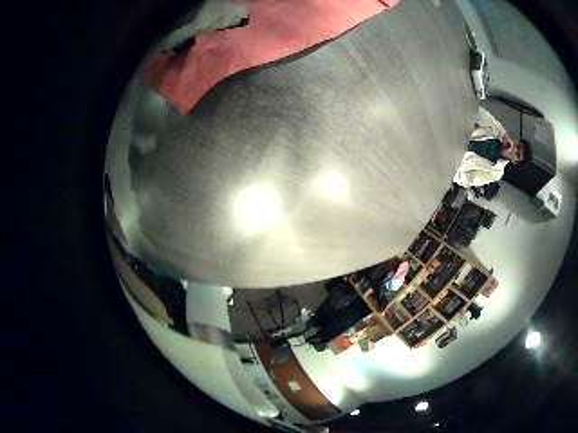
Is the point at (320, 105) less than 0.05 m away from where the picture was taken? no
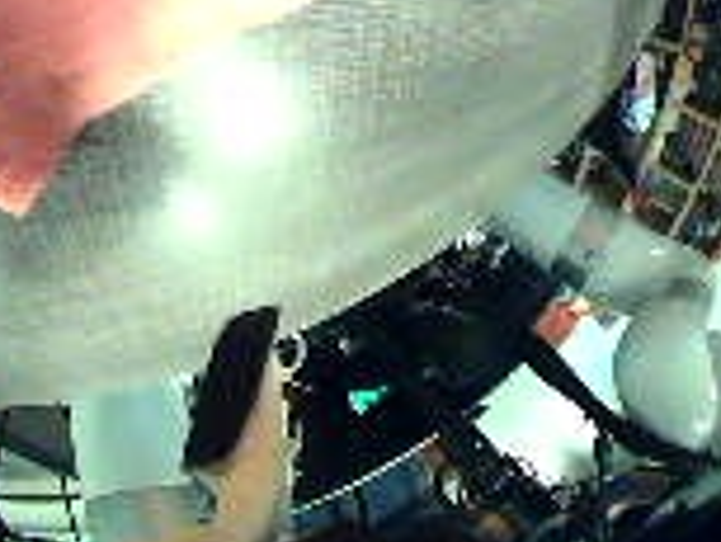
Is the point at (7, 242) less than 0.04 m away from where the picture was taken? no
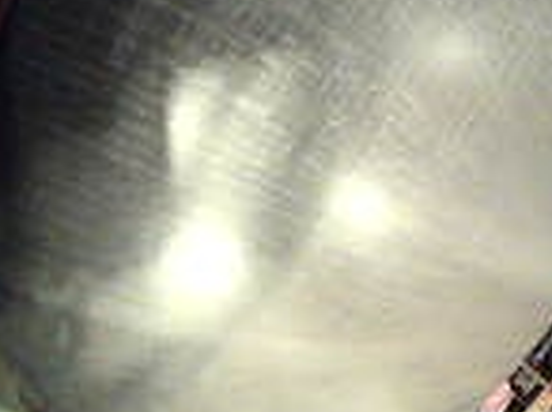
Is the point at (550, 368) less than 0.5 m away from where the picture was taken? no
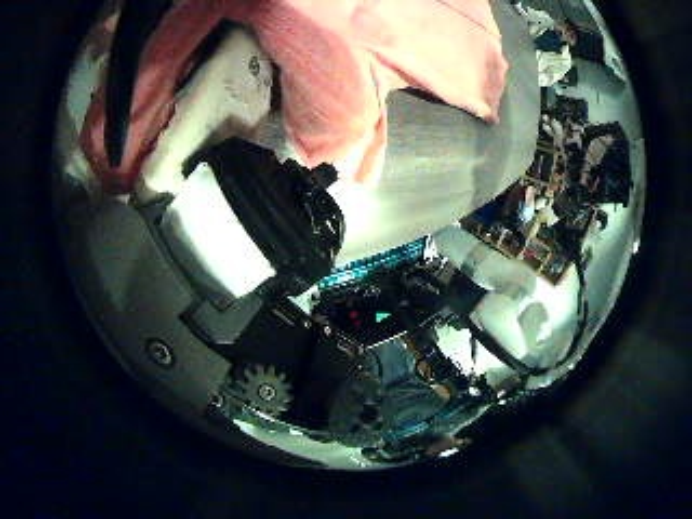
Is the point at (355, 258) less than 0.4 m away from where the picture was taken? yes
